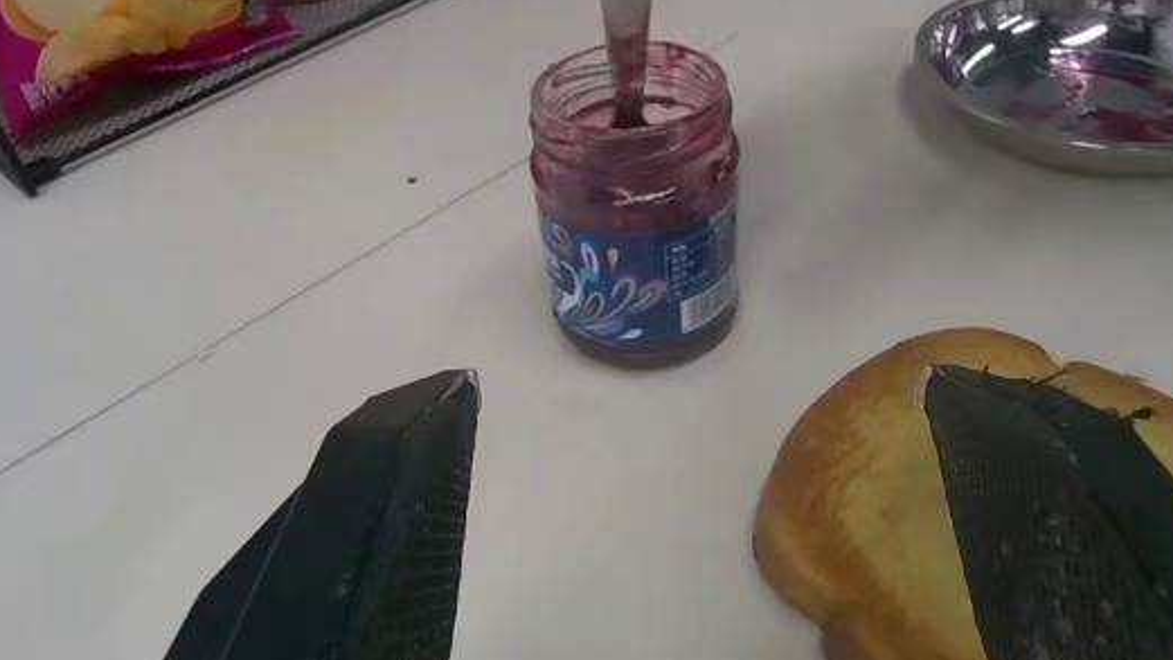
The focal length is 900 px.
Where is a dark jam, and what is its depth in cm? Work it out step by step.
Location: (638, 201)
Edges: (539, 204), (735, 204)
Size in the image = 735 - 539 = 196 px
Physical size ~ 5.0 cm
Distance = focal length * physical size / size in the image = 900 * 5.0 / 196 = 23.0 cm
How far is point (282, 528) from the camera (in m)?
0.07
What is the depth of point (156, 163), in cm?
37.1
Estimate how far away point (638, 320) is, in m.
0.24
